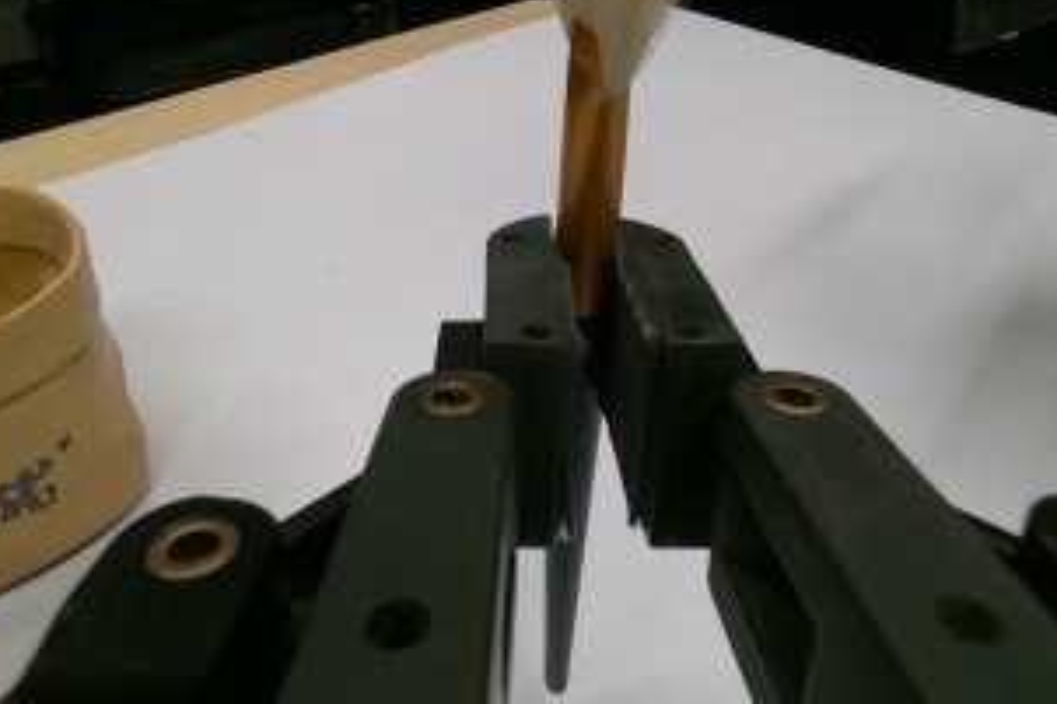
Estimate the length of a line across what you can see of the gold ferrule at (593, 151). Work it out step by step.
Actual size ≈ 3.4 cm
Edges: (581, 313), (601, 51)
Size in the image = √((601 − 581)² + (313 − 51)²) = 263 px
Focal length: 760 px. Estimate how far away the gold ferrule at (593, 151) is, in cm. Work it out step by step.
Depth = focal length × actual size / size in the image = 760 × 3.4 / 263 = 9.8 cm
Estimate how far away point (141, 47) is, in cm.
106.7
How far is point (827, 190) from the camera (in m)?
0.385
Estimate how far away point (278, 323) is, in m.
0.275
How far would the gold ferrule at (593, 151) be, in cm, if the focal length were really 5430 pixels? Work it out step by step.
Depth = focal length × actual size / size in the image = 5430 × 3.4 / 263 = 70.2 cm
